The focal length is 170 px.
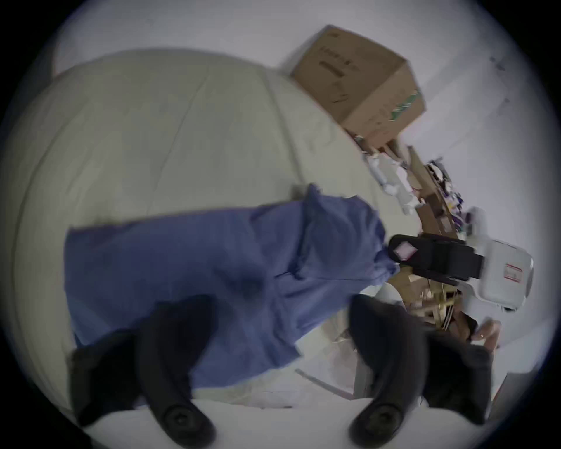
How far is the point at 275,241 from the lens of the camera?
0.178 m

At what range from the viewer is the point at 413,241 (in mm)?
151

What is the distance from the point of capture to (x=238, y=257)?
0.490ft

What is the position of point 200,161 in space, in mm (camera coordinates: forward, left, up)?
(171, 94, 74)

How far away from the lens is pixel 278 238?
18.1 cm

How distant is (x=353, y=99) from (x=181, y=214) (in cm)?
81.8

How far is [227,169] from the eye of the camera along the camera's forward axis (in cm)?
18.6

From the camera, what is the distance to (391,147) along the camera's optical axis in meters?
1.018

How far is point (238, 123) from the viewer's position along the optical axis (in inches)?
9.25

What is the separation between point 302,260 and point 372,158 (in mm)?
580

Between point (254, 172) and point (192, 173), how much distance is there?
3.09 inches

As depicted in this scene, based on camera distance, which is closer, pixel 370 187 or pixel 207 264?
pixel 207 264

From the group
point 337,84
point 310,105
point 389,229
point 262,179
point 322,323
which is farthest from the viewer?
point 337,84

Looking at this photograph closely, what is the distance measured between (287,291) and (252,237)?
0.217 feet

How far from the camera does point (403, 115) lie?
25.10 inches

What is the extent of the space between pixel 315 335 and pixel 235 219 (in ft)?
0.509

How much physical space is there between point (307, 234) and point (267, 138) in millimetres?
175

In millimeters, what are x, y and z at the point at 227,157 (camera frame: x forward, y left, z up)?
(194, 67, 85)

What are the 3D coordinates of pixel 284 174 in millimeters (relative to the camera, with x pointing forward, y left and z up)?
(234, -5, 73)

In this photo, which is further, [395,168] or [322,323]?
[395,168]

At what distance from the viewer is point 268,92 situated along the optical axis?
0.361 meters

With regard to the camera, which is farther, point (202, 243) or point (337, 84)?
point (337, 84)

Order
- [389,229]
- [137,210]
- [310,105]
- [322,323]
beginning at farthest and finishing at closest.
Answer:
[310,105] → [389,229] → [322,323] → [137,210]
